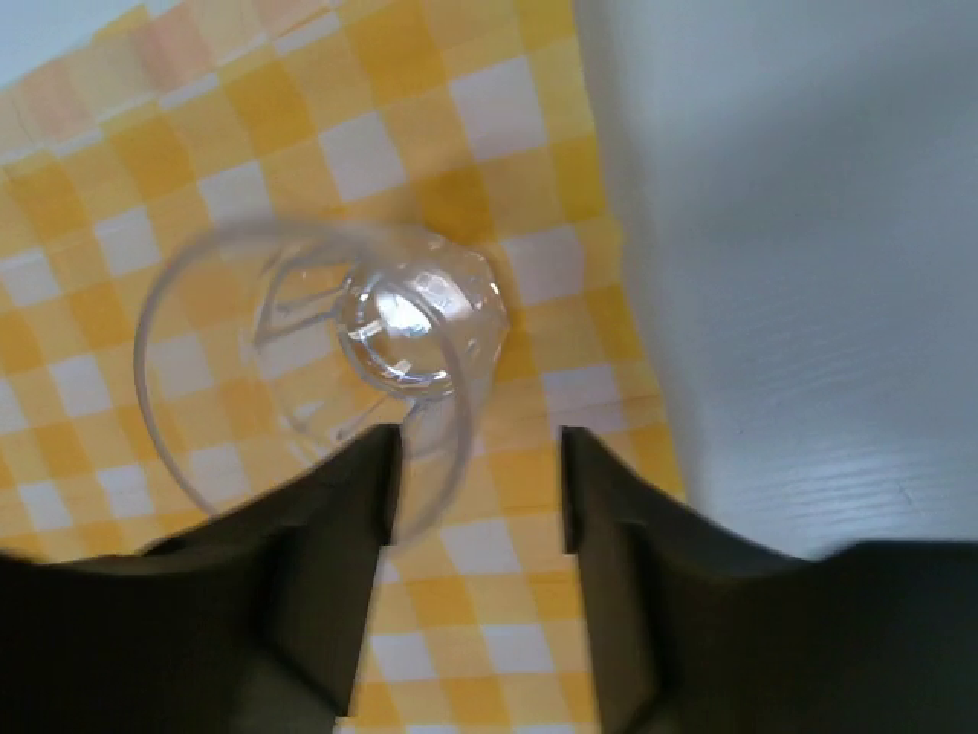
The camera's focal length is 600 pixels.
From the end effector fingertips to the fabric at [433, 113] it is 4.2 inches.
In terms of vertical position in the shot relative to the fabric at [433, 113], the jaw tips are further down.
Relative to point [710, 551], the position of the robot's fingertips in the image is higher.
